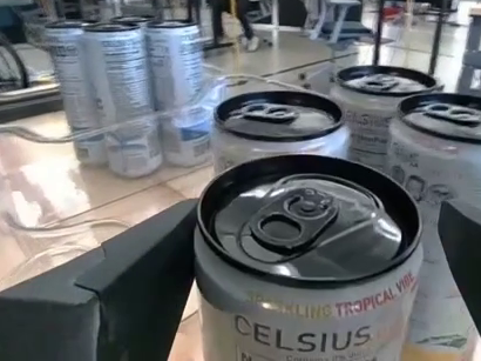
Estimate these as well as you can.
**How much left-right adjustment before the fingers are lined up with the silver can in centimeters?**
left: 0.6 cm

